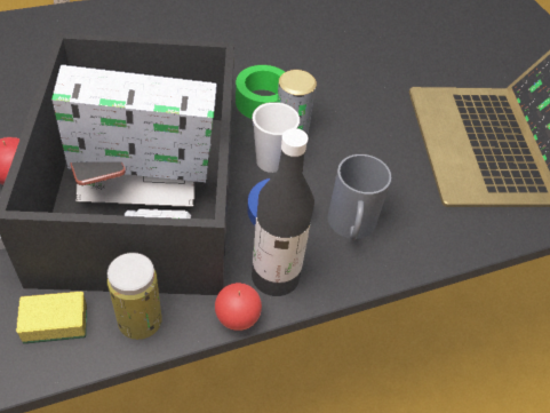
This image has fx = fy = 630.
Which is further into the scene, the cup at (271, 142) or the sponge at (52, 317)?
=> the cup
Kindly provide the distance between the sponge at (52, 317) and the jar at (135, 295). [cm]
=> 15 centimeters
From where this photo was taken, how far away is the jar at (135, 295) in cm?
=> 81 centimeters
Does the gap between the lens and the box at (135, 121) exceed 200 centimeters? Write 1 for yes and 0 for no.
=> 0
What's the z-distance of the spot at (531, 87) from the camera in cm?
=> 125 centimeters
Give me the direct distance from the box at (135, 121) to the spot at (90, 179). [cm]
=> 12 centimeters
